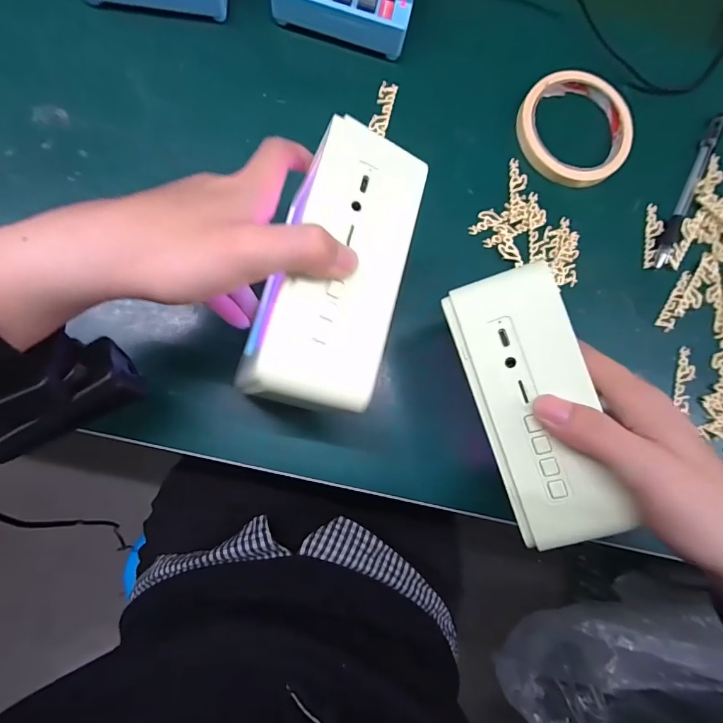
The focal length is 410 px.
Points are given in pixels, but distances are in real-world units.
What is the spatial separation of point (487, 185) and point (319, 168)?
185mm

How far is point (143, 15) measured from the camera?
1.060 ft

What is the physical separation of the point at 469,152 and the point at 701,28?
0.961ft

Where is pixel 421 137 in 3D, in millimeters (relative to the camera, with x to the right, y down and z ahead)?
(47, -176, 327)

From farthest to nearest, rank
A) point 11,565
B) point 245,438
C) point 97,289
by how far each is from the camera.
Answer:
point 11,565, point 245,438, point 97,289

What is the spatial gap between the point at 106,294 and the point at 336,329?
0.305 feet

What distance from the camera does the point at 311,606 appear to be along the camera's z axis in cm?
27.8

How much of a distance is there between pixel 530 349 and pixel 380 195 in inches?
4.14

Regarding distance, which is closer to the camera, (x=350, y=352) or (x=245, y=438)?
(x=350, y=352)

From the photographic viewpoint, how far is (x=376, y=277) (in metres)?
0.196

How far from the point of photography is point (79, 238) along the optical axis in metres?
0.154

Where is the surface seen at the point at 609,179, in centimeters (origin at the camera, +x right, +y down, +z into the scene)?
(20.4, -14.9, 34.0)

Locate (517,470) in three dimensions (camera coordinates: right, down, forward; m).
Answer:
(0.077, 0.055, 0.201)

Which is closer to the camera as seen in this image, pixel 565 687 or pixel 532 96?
pixel 532 96

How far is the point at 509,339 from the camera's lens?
204mm

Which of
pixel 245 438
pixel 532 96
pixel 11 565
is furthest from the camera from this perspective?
pixel 11 565

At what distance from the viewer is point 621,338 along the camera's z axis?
0.323 meters

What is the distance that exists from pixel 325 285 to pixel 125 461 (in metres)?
1.411

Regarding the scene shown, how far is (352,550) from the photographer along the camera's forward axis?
14.17 inches

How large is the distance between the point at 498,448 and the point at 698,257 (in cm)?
28.3

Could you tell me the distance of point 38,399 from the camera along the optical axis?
0.175 m

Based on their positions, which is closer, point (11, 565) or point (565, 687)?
point (565, 687)

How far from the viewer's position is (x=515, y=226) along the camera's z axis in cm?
32.3
